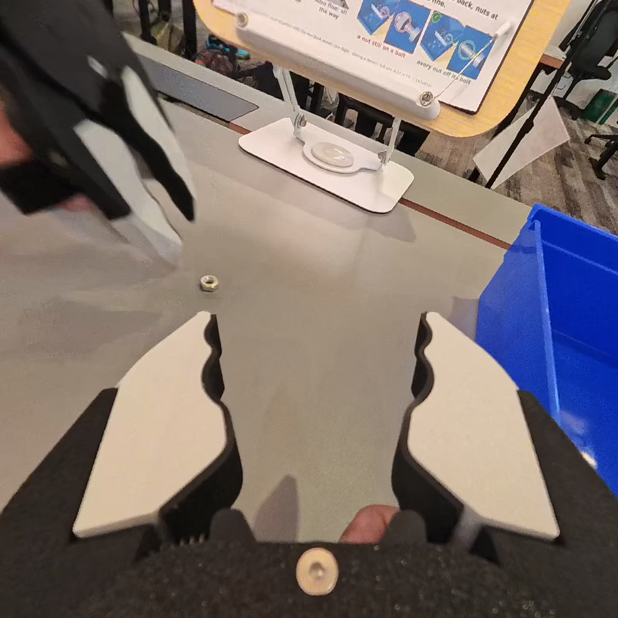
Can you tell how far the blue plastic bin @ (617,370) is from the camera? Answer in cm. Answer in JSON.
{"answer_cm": 32.3}
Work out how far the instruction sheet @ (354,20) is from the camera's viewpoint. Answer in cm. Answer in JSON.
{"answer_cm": 34.3}
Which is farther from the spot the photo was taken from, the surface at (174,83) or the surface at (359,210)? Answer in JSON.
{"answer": "surface at (174,83)"}
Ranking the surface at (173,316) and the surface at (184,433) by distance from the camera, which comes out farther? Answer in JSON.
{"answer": "surface at (173,316)"}
